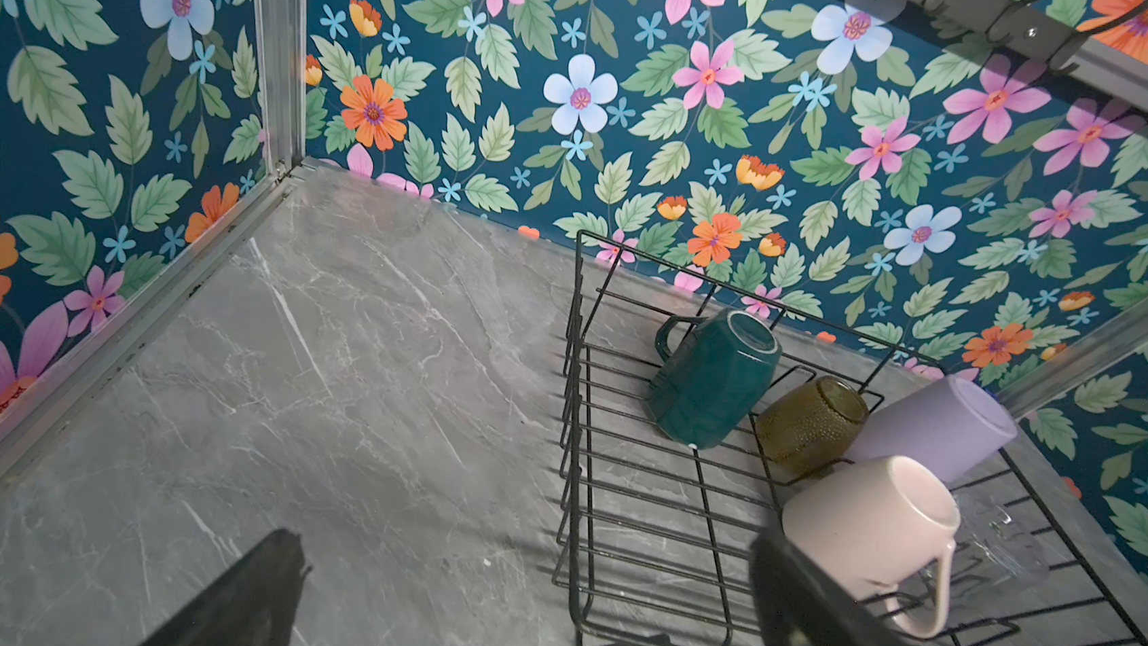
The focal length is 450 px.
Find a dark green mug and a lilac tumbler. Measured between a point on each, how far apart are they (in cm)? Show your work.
Dark green mug: at (710, 382), depth ≈ 39.8 cm
Lilac tumbler: at (950, 424), depth ≈ 39.3 cm
Offset across the image ≈ 21.0 cm
Depth offset = 39.8 - 39.3 = 0.5 cm
Straight-line distance = √(offset across the image² + depth offset²) = √(21.0² + 0.5²) = 21.0 cm
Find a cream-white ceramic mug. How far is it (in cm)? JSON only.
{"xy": [877, 521], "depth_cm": 33.5}
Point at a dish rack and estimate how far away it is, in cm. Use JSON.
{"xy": [669, 507], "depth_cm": 41.2}
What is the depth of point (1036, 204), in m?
0.58
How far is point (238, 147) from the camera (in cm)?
55.1
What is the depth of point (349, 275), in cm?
48.4
